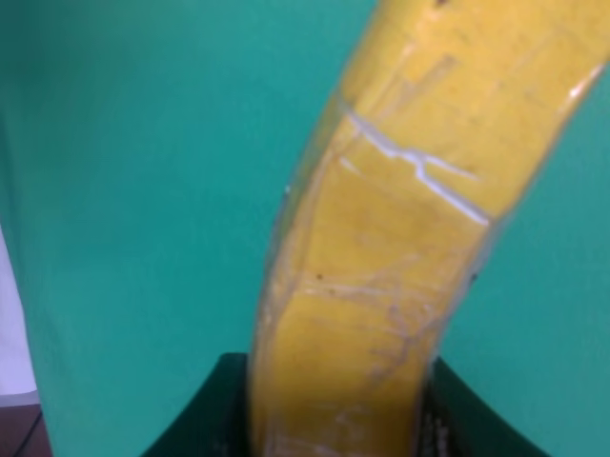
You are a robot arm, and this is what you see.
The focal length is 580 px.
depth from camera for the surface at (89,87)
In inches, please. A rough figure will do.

approximately 10 in

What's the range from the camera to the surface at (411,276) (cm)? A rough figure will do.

approximately 9 cm

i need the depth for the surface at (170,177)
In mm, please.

approximately 253 mm

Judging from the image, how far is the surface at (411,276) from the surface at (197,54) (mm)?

approximately 181 mm

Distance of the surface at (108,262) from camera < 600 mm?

yes

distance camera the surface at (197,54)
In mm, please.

approximately 240 mm

